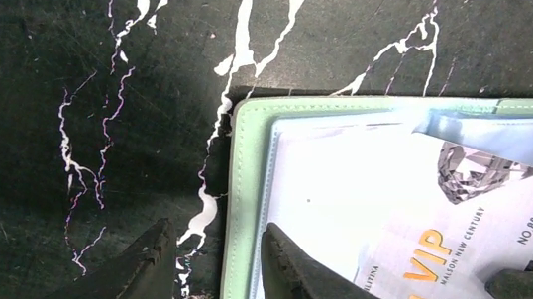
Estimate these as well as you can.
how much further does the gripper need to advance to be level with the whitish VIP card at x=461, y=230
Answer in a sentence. The whitish VIP card at x=461, y=230 is 6 mm ahead.
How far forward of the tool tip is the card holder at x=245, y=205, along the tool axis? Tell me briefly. 17 mm from the fingertips.
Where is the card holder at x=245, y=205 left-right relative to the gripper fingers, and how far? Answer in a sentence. That's 11 mm to the right.
